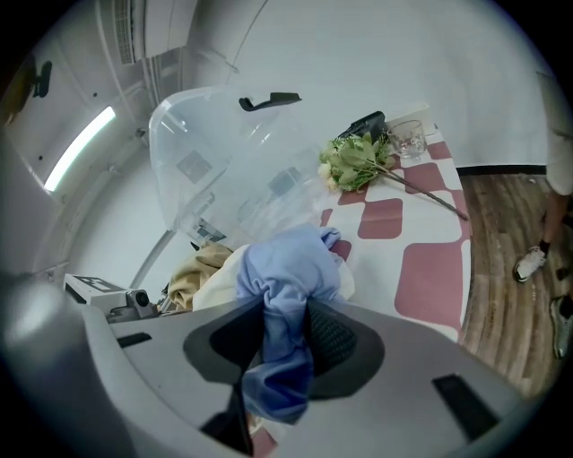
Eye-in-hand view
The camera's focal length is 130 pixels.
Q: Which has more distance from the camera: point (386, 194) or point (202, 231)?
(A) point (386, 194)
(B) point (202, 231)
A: (B) point (202, 231)
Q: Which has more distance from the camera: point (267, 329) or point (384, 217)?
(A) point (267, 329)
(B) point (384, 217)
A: (B) point (384, 217)
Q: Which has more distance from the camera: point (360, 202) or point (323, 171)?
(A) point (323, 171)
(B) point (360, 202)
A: (A) point (323, 171)
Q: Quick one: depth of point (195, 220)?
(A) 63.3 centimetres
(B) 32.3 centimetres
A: (B) 32.3 centimetres
